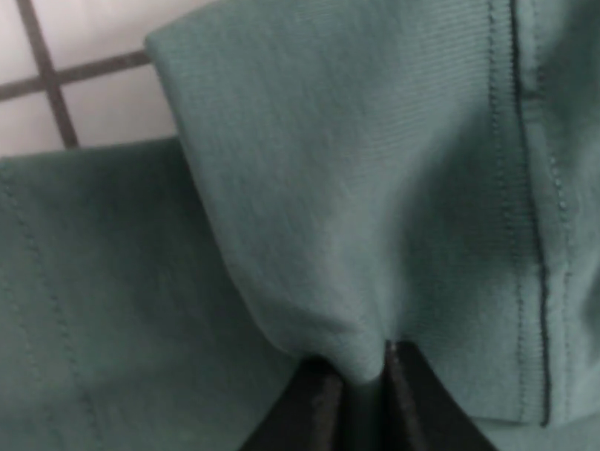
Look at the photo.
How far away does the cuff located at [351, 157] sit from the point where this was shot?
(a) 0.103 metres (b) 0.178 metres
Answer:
a
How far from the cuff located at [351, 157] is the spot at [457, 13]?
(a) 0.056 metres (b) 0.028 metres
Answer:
b
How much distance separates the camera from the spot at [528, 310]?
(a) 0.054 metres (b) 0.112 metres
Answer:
b
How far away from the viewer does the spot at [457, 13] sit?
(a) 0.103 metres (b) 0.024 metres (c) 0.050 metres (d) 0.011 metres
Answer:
a
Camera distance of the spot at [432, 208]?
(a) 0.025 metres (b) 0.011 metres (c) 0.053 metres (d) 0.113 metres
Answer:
d
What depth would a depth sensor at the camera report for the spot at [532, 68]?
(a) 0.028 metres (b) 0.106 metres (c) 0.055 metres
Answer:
b
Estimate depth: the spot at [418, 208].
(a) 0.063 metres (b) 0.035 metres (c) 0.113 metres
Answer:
c
